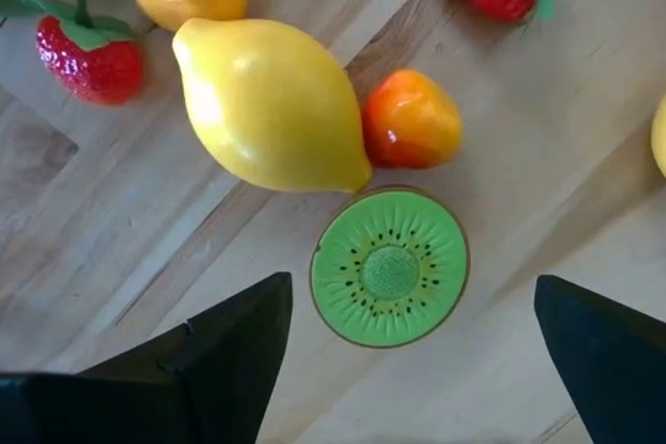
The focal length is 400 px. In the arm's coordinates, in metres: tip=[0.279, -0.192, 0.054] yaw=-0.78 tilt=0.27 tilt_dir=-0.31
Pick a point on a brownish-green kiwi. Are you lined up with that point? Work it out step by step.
Brownish-green kiwi: at (390, 259)
Spot straight below the gripper: (397, 277)
Gap right in the picture ≈ -0.003 m
Gap up in the picture ≈ 0.006 m
Picture right, in the arm's axes = (cos(yaw), sin(yaw)) = (cos(-0.78), sin(-0.78)) = (0.711, -0.703)
Picture up, in the arm's axes = (-sin(yaw), cos(yaw)) = (0.703, 0.711)
Move = gap right · picture right + gap up · picture up = -0.003 · (0.711, -0.703) + 0.006 · (0.703, 0.711) = (0.002, 0.006) m
Target = tip + move = (0.279, -0.192) + (0.002, 0.006) = (0.281, -0.186) m
Length of the move = √(0.002² + 0.006²) = 0.006 m
Lined up (within 0.02 m)? 0.006 < 0.02, so yes
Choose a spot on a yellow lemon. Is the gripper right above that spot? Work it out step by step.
Yellow lemon: at (271, 104)
Spot straight below the gripper: (397, 277)
Gap right in the picture ≈ -0.034 m
Gap up in the picture ≈ 0.050 m
Picture right, in the arm's axes = (cos(yaw), sin(yaw)) = (cos(-0.78), sin(-0.78)) = (0.711, -0.703)
Picture up, in the arm's axes = (-sin(yaw), cos(yaw)) = (0.703, 0.711)
Move = gap right · picture right + gap up · picture up = -0.034 · (0.711, -0.703) + 0.050 · (0.703, 0.711) = (0.011, 0.059) m
Target = tip + move = (0.279, -0.192) + (0.011, 0.059) = (0.290, -0.133) m
Length of the move = √(0.011² + 0.059²) = 0.060 m
Lined up (within 0.02 m)? 0.060 ≥ 0.02, so no
